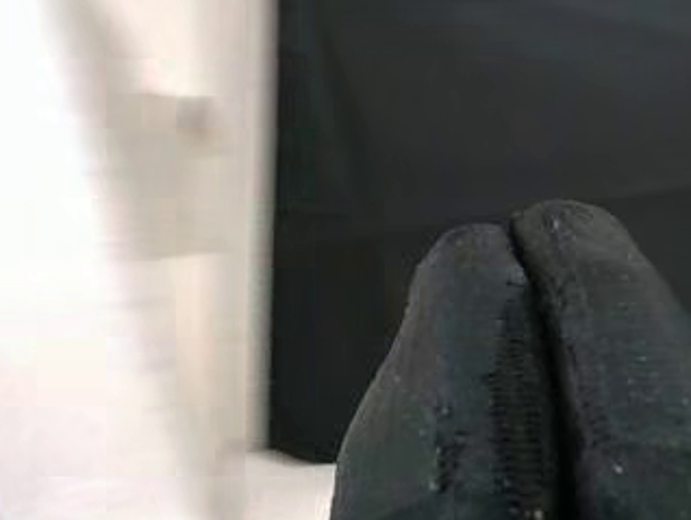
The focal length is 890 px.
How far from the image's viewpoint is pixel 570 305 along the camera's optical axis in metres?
0.071

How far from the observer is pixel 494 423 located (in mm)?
64

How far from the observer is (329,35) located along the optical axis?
0.451 metres

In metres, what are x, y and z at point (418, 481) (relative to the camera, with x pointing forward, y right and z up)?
(0.062, 0.005, -0.015)

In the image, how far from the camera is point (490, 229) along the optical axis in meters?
0.087

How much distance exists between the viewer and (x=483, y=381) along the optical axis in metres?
0.066

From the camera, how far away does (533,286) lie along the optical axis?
0.249 feet

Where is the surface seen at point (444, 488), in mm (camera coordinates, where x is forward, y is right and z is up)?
(61, 7, -15)

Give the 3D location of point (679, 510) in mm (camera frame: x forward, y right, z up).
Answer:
(58, 22, -17)

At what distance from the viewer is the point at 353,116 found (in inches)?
15.22

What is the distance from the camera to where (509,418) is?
6.4 cm

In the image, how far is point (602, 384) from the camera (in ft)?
0.211
